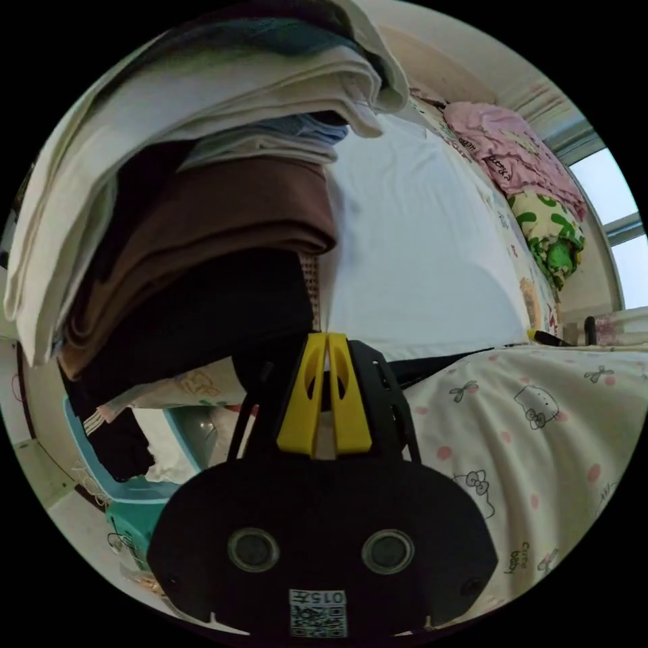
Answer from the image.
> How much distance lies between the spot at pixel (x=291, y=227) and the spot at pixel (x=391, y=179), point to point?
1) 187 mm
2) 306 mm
2
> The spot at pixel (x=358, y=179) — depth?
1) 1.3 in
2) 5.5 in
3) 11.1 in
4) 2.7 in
3
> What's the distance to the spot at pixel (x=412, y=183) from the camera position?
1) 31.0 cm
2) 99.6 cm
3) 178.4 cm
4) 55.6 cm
1
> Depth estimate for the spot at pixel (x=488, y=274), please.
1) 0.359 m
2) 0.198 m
1
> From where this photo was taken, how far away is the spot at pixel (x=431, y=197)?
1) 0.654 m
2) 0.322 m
2
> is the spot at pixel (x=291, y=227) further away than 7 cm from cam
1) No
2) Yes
2
